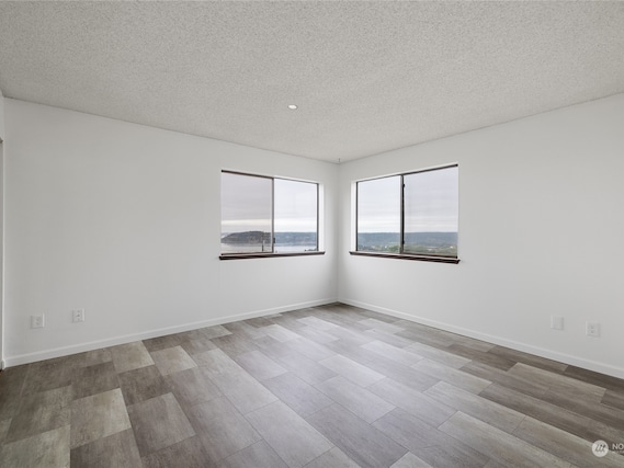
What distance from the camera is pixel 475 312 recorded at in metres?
3.68

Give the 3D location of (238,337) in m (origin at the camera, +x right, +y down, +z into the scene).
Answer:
(-0.86, 1.22, 3.78)

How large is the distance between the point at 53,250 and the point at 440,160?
14.6 ft

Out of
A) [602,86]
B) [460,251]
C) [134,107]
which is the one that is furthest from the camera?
[460,251]

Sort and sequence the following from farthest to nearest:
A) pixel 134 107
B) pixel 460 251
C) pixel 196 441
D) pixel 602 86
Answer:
pixel 460 251 > pixel 134 107 > pixel 602 86 > pixel 196 441

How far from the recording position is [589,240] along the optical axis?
9.37ft

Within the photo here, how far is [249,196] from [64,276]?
238 cm

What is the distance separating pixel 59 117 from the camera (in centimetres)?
326

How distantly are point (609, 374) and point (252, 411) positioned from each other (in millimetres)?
3102

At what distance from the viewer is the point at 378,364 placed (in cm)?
300

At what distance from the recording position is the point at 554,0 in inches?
64.4

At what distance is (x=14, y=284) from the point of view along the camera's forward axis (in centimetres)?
308

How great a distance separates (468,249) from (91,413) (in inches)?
153

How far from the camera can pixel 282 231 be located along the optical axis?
201 inches

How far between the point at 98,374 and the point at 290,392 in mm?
1738

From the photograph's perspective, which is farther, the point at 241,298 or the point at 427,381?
the point at 241,298

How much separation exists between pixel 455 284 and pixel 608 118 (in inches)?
86.2

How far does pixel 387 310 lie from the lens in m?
4.73

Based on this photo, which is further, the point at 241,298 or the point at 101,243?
the point at 241,298

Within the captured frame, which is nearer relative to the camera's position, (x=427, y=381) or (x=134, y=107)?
(x=427, y=381)

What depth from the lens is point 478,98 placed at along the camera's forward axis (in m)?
2.82

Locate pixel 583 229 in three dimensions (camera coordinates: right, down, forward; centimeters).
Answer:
(257, -4, 289)

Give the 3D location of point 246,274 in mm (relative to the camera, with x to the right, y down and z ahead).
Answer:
(-932, 579, 4547)
